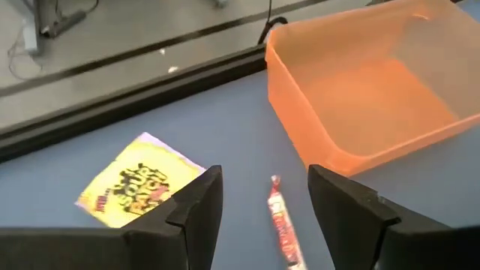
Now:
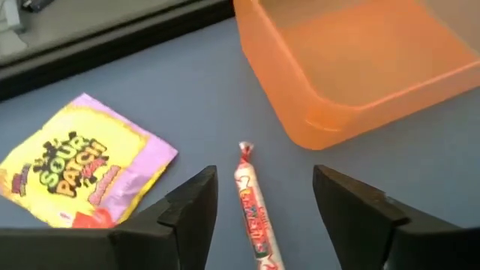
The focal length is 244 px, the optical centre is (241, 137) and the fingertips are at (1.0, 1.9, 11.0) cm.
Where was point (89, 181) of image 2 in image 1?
[157, 203]
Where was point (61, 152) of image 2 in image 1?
[134, 179]
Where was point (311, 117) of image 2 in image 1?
[329, 160]
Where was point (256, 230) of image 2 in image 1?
[286, 245]
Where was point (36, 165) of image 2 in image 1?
[116, 189]
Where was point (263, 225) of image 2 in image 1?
[292, 241]
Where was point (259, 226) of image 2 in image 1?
[289, 241]
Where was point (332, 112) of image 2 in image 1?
[346, 160]
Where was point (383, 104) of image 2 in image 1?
[381, 156]
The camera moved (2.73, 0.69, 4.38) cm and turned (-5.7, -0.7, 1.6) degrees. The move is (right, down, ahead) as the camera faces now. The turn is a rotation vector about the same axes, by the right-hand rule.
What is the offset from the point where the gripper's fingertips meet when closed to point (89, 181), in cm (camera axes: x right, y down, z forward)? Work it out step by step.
Same point in image 1: (157, 203)
Lens distortion: small
Corrected for the turn = (157, 203) rotated by (5.7, 0.7, -1.6) degrees = (164, 180)
Parallax in x = 164 - 89 = 75 px
Pixels from centre = 164 - 241 = -77 px
Depth = (focal length * move right - pixels from centre * move ahead) / parallax = (244 * 2.73 - (-77) * 4.38) / 75 = (666.12 - (-337.26)) / 75 = 1003.38 / 75 = 13.4 cm
Right of the camera = (x - centre x) * depth / focal length = (89 - 241) * 13.4 / 244 = -8.3 cm
Down from the camera = (y - centre y) * depth / focal length = (181 - 137) * 13.4 / 244 = 2.4 cm
Offset = (right, down, depth) - fingertips = (-8.3, 2.4, 13.4) - (1.0, 1.9, 11.0) = (-9.3, 0.5, 2.4) cm
Would closing now pinch that exact spot? no
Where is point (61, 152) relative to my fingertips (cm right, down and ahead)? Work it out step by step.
Same point in image 1: (134, 179)
Lens distortion: small
Corrected for the turn = (134, 179) rotated by (5.7, 0.7, -1.6) degrees = (140, 157)
Parallax in x = 140 - 61 = 79 px
Pixels from centre = 140 - 241 = -101 px
Depth = (focal length * move right - pixels from centre * move ahead) / parallax = (244 * 2.73 - (-101) * 4.38) / 79 = (666.12 - (-442.38)) / 79 = 1108.5 / 79 = 14.0 cm
Right of the camera ~ -10.5 cm
Down from the camera ~ 0.9 cm
Offset = (right, down, depth) - fingertips = (-10.5, 0.9, 14.0) - (1.0, 1.9, 11.0) = (-11.5, -1.0, 3.0) cm
Would closing now pinch that exact spot? no
